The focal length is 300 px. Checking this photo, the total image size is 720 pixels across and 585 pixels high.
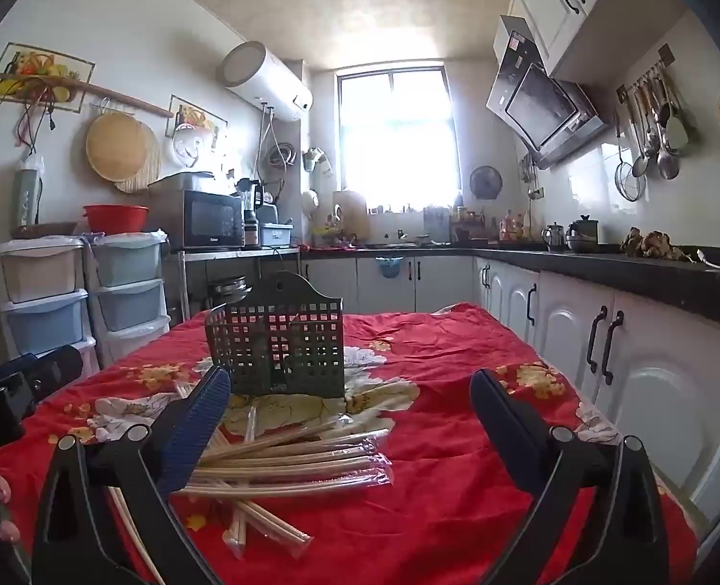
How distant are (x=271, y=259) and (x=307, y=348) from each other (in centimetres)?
202.7

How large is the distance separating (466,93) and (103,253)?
3.045 metres

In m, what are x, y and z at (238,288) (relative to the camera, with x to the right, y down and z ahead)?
(-0.633, -0.019, 1.449)

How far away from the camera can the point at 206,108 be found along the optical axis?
150.0 cm

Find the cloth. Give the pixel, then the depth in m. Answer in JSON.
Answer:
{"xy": [448, 349], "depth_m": 0.491}

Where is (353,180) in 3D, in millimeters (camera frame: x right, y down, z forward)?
(-60, -1068, 2679)

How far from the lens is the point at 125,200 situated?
1030mm

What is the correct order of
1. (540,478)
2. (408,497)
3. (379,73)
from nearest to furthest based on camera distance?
(540,478)
(408,497)
(379,73)

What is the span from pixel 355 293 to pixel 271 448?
6.271ft

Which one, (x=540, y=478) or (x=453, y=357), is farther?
(x=453, y=357)

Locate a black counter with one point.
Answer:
[617, 266]

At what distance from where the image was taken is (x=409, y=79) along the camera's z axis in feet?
8.010

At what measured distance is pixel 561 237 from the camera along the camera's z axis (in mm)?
1198

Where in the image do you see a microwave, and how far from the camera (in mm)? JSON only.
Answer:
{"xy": [208, 218], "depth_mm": 1199}

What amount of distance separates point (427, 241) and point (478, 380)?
8.047 ft

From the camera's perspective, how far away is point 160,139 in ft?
3.903

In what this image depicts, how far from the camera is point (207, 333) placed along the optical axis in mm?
337

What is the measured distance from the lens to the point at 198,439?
0.076 m

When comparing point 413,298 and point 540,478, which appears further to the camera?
point 413,298

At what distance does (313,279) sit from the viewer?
2203 millimetres
